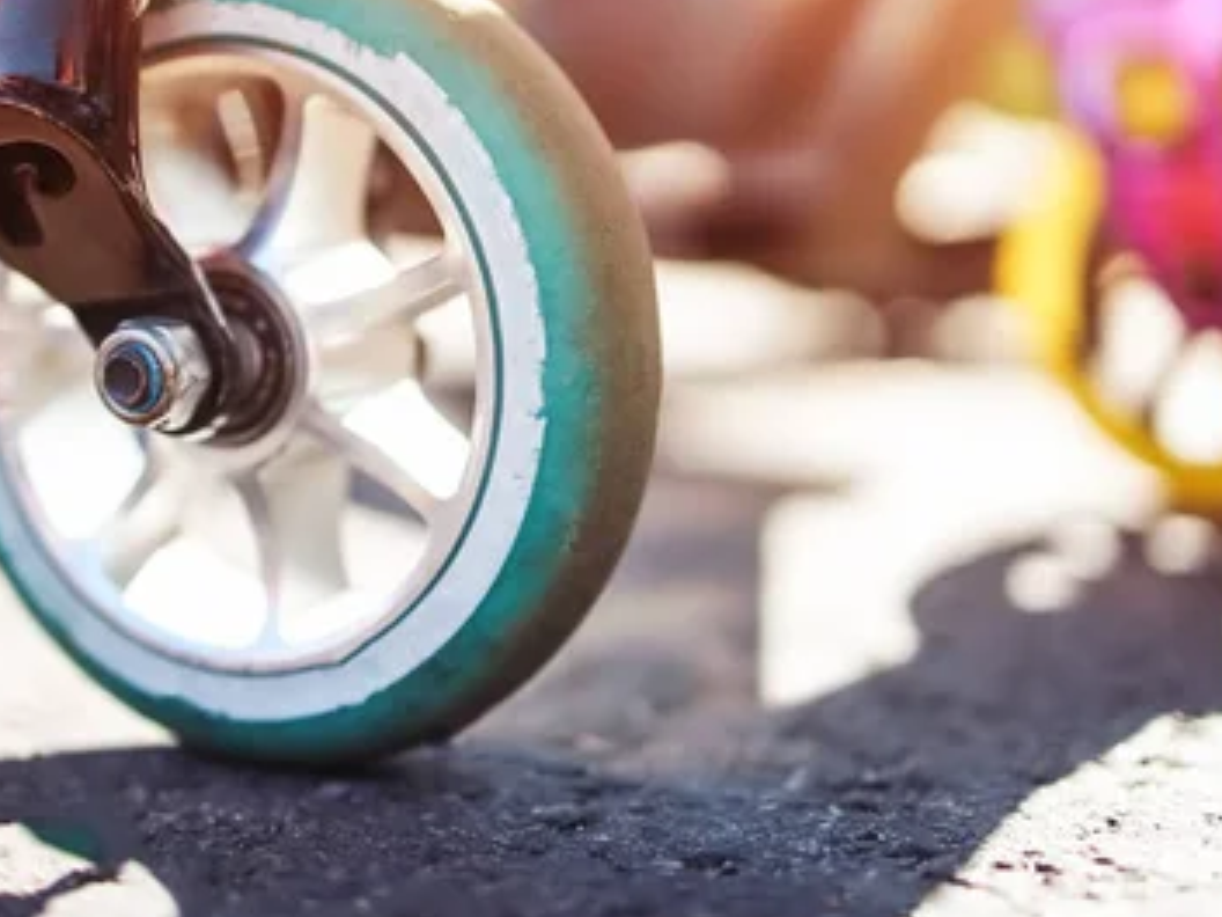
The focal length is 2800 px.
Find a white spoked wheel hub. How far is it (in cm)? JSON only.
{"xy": [331, 408], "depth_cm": 38.7}
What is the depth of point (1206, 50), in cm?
54.3
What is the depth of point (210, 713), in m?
0.379
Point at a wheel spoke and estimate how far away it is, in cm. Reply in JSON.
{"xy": [296, 533], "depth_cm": 40.1}
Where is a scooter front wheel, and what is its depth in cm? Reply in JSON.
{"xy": [373, 408], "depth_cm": 39.1}
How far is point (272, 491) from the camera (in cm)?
39.7
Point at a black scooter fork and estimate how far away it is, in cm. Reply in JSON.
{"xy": [85, 112], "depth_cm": 36.4}
